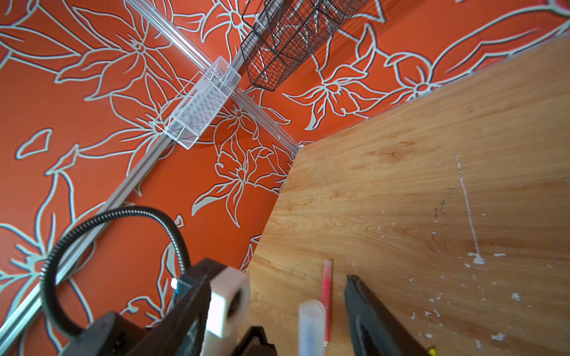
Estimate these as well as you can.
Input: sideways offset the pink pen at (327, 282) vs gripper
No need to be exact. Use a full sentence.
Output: Lining my fingers up with the pink pen at (327, 282) takes a sideways move of 0.09 meters to the right.
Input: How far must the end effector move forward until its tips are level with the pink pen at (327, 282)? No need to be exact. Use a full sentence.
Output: For the fingertips to be even with the pink pen at (327, 282), the arm must advance 0.20 meters.
